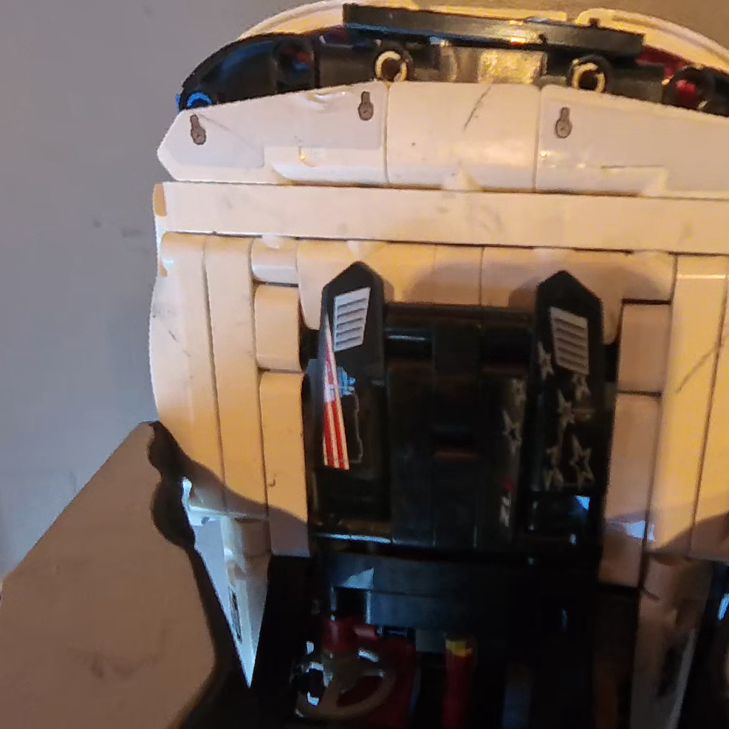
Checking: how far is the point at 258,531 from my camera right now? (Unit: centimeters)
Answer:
About 12.1 centimeters from the camera.
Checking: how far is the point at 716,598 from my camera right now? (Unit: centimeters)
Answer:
About 10.4 centimeters from the camera.
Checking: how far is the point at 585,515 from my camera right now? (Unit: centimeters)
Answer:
About 10.0 centimeters from the camera.
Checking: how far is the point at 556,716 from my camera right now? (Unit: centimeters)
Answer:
About 10.3 centimeters from the camera.
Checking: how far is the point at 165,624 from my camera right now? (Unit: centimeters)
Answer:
About 7.8 centimeters from the camera.
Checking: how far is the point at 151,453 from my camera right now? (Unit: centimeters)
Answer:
About 11.7 centimeters from the camera.
